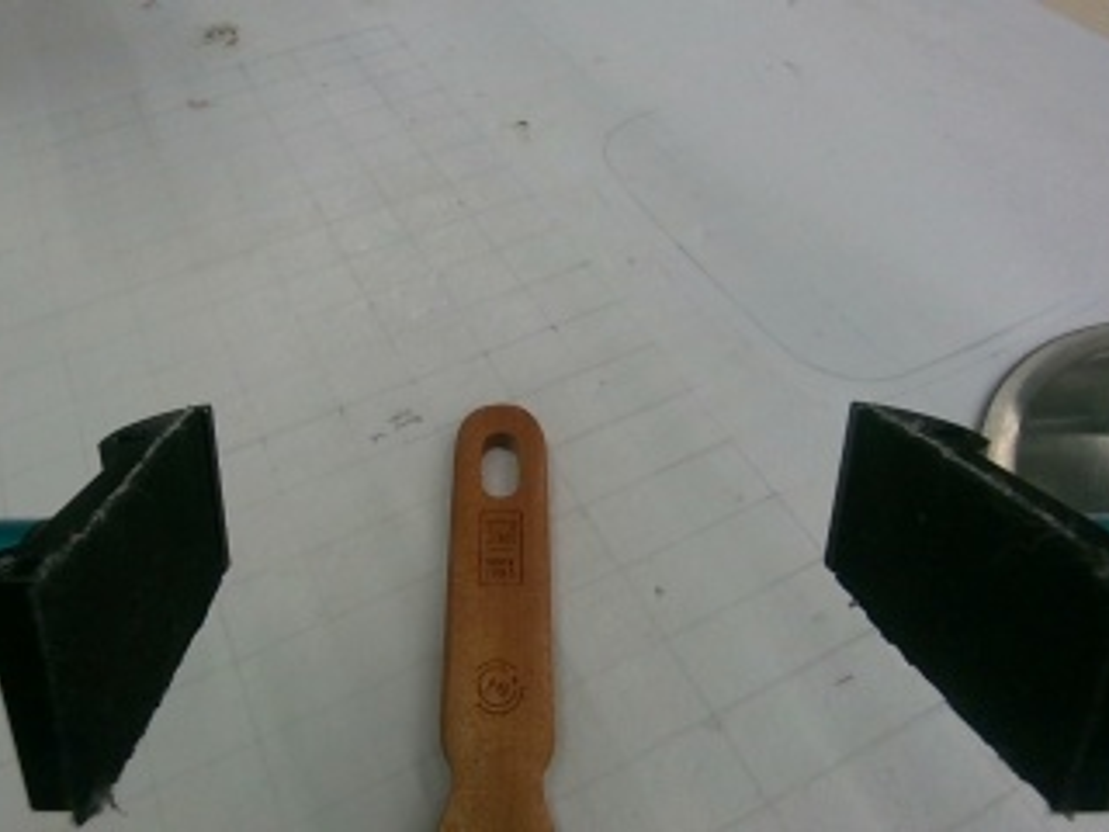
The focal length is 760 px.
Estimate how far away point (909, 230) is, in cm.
25.5
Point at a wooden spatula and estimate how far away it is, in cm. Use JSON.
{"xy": [500, 653], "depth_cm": 16.8}
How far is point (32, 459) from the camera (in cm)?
21.6
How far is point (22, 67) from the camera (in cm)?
34.5
